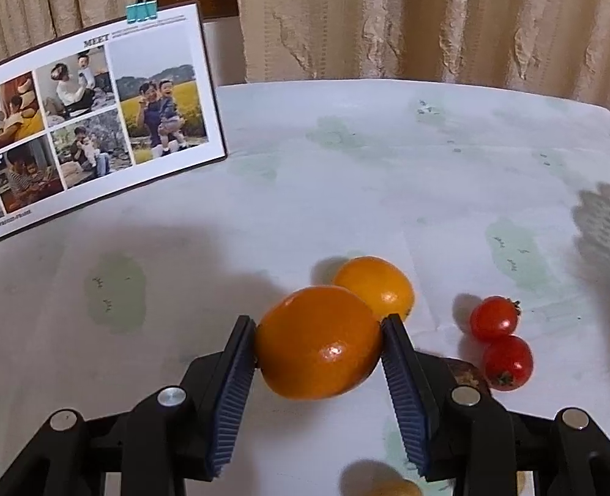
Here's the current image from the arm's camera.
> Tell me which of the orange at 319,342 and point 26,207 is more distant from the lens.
I'd go with point 26,207.
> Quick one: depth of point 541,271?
Its depth is about 0.227 m.
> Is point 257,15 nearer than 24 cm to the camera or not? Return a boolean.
False
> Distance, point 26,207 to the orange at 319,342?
Just about 0.294 m.
